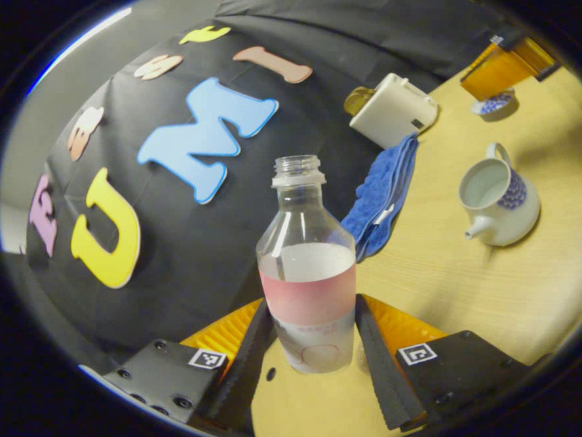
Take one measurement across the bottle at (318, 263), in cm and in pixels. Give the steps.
Physical size ~ 5.2 cm
Edges: (258, 264), (355, 263)
Size in the image = sqrt((355 - 258)**2 + (264 - 263)**2) = 97 px
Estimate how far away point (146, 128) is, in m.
0.477
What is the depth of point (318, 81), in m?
0.591
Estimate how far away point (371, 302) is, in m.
0.121
